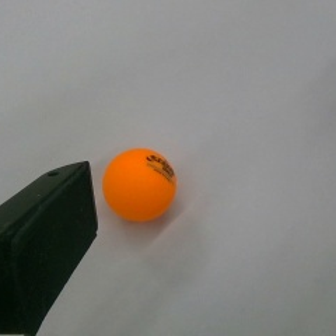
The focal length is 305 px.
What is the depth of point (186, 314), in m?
0.164
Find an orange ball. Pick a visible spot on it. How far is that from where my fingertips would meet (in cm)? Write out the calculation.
Where the fingertips would meet: at (238, 173), depth ≈ 11.2 cm
Orange ball: at (140, 184), depth ≈ 15.5 cm
Forward = object depth − fingertip depth = 15.5 − 11.2 = 4.3 cm
Right of the fingertips ≈ -4.6 cm
Down from the fingertips ≈ 0.6 cm
Straight-line distance = √(forward² + right² + down²) = √(4.3² + (-4.6)² + 0.6²) = 6.3 cm
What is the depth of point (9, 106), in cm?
19.8
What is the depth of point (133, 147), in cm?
20.3
